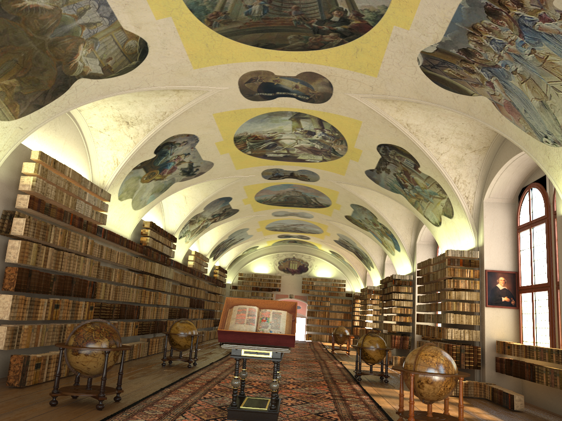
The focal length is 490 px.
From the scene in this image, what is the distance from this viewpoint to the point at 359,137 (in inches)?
580

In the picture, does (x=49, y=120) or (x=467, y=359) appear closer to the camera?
(x=49, y=120)

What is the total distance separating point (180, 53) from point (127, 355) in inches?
367

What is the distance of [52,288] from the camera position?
36.4 ft

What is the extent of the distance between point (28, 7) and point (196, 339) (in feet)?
33.9

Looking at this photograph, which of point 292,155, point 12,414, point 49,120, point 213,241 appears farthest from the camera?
point 213,241

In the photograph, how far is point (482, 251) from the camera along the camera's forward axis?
530 inches

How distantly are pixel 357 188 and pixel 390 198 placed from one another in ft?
4.71

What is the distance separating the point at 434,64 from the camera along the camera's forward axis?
9.68 m

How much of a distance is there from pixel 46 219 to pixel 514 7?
33.7ft

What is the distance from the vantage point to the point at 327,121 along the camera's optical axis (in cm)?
1429

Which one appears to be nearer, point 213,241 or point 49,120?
point 49,120

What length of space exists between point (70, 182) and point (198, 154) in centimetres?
539

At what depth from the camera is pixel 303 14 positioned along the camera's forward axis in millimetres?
9452

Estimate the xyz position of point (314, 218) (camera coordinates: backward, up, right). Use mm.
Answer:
(-28356, 71, 1935)

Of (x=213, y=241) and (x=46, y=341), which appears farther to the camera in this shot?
(x=213, y=241)

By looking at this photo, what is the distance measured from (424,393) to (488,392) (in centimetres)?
520

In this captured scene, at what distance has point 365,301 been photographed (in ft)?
97.0

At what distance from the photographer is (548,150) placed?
358 inches

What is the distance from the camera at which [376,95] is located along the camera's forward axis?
468 inches

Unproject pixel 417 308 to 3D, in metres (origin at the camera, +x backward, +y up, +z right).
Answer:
(-16.49, -3.01, 4.64)

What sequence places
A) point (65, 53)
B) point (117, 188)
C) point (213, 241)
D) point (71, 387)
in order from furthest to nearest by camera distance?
point (213, 241) → point (117, 188) → point (65, 53) → point (71, 387)

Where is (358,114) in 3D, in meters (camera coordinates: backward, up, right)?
(-13.27, 2.88, 2.12)
